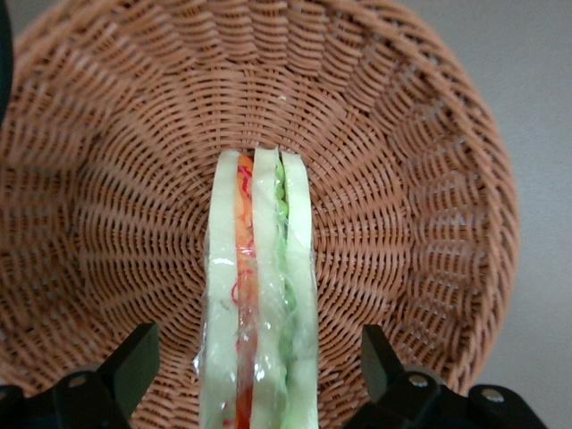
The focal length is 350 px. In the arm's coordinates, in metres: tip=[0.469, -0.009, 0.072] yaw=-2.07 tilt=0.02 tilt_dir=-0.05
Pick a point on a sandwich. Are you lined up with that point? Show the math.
Sandwich: pixel (258, 295)
Where the gripper would land: (262, 330)
Gap right in the picture ≈ 0.001 m
Gap up in the picture ≈ 0.022 m
Picture right, in the arm's axes = (cos(yaw), sin(yaw)) = (cos(-2.07), sin(-2.07)) = (-0.479, -0.878)
Picture up, in the arm's axes = (-sin(yaw), cos(yaw)) = (0.878, -0.479)
Move = gap right × picture right + gap up × picture up = 0.001 × (-0.479, -0.878) + 0.022 × (0.878, -0.479) = (0.019, -0.011) m
Goal = tip + move = (0.469, -0.009) + (0.019, -0.011) = (0.488, -0.020) m
Distance to move = √(0.019² + (-0.011)²) = 0.022 m
Lined up (within 0.02 m)? 0.022 ≥ 0.02, so no
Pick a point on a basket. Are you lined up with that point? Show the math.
Basket: pixel (420, 178)
Where the gripper would land: (262, 330)
Gap right in the picture ≈ 0.090 m
Gap up in the picture ≈ 0.069 m
Picture right, in the arm's axes = (cos(yaw), sin(yaw)) = (cos(-2.07), sin(-2.07)) = (-0.479, -0.878)
Picture up, in the arm's axes = (-sin(yaw), cos(yaw)) = (0.878, -0.479)
Move = gap right × picture right + gap up × picture up = 0.090 × (-0.479, -0.878) + 0.069 × (0.878, -0.479) = (0.017, -0.112) m
Goal = tip + move = (0.469, -0.009) + (0.017, -0.112) = (0.486, -0.121) m
Distance to move = √(0.017² + (-0.112)²) = 0.113 m
Lined up (within 0.02 m)? 0.113 ≥ 0.02, so no
